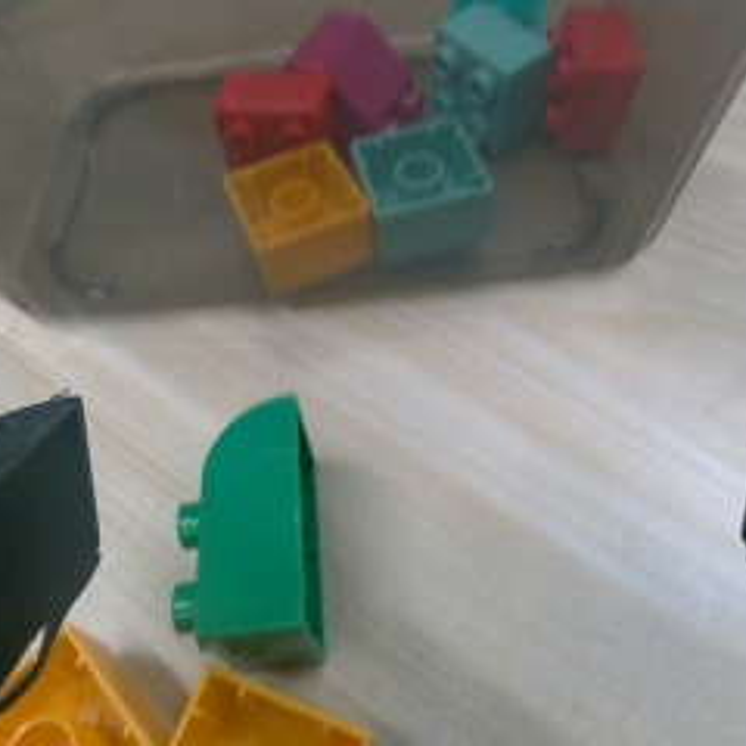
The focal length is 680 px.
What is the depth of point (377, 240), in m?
0.172
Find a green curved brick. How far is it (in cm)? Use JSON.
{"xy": [259, 539], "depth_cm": 12.4}
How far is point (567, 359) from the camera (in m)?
0.179
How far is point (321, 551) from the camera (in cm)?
15.4
